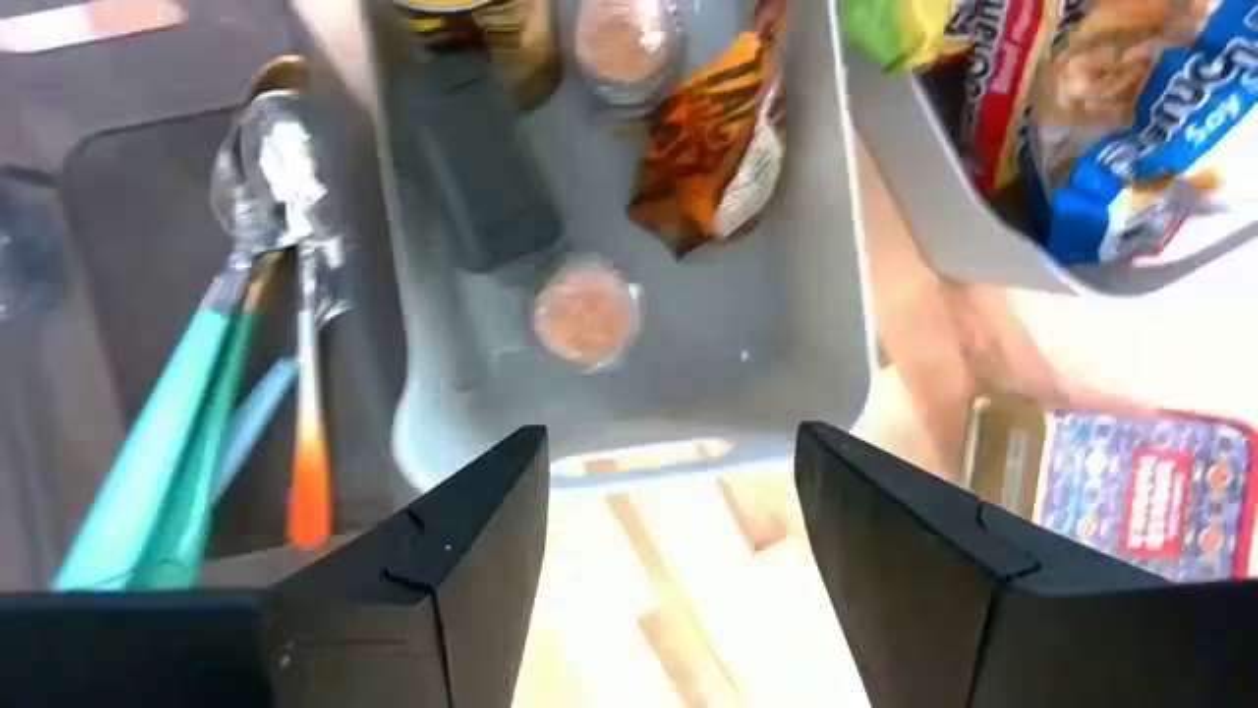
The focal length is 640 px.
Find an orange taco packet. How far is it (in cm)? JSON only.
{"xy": [710, 142], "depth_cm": 19.7}
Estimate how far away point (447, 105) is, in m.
0.18
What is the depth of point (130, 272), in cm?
25.4
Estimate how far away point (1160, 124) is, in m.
0.16
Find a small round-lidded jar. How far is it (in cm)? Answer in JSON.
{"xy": [588, 313], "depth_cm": 20.5}
